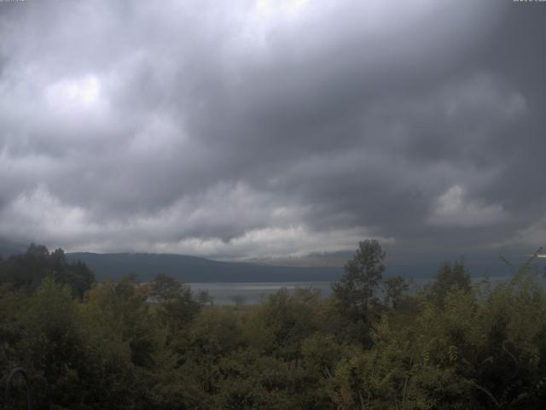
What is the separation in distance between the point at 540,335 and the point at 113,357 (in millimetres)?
8450

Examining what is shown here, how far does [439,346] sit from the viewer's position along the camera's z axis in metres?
9.58

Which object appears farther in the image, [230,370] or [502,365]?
[230,370]

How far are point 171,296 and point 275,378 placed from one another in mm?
17702

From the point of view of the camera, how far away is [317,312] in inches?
1112

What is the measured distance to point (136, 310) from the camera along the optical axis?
792 inches

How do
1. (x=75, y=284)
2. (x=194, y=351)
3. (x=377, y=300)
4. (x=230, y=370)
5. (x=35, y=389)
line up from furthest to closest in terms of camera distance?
1. (x=75, y=284)
2. (x=377, y=300)
3. (x=194, y=351)
4. (x=230, y=370)
5. (x=35, y=389)

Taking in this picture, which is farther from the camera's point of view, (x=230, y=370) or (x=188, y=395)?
(x=230, y=370)

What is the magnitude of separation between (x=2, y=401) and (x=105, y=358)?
8.98 ft

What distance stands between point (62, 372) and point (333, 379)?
501cm

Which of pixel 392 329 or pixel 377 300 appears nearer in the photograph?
pixel 392 329

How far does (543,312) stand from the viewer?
9.68 metres

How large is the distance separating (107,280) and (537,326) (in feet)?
90.7

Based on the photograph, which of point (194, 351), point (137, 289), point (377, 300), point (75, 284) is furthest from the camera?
point (75, 284)

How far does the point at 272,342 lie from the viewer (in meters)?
21.4

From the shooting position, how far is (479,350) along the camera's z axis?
930 cm

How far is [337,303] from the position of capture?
28625 millimetres

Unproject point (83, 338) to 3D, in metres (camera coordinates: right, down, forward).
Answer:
(-3.77, 2.65, 10.23)

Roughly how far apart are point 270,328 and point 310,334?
69.6 inches

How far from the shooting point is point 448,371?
28.6 feet

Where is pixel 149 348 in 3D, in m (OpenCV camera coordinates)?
(-4.33, 5.01, 18.09)

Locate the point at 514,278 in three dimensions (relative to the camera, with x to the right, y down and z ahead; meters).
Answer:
(4.67, 1.43, 10.00)

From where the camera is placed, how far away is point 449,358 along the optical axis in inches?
374
